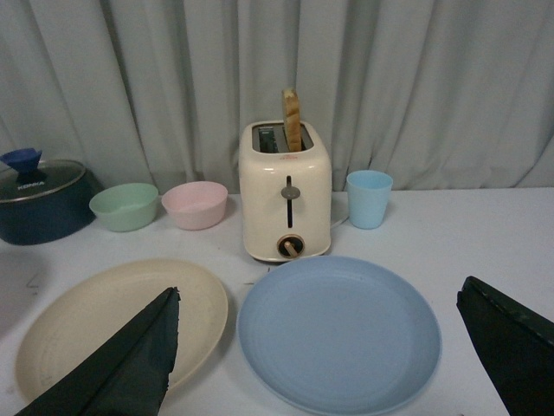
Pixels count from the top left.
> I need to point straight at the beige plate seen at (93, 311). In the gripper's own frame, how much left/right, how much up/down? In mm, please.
241mm to the left / 254mm down
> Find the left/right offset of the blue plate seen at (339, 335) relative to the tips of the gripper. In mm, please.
63mm to the right
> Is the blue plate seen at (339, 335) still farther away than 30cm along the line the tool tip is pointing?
no
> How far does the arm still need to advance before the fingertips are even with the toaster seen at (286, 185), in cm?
roughly 33.4cm
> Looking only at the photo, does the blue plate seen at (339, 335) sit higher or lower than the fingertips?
lower
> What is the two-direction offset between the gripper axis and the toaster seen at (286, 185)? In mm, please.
2mm to the right / 128mm down
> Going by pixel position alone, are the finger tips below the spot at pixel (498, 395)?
no
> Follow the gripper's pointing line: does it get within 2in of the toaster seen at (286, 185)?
no
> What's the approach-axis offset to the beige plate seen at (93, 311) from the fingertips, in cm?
roughly 23.3cm
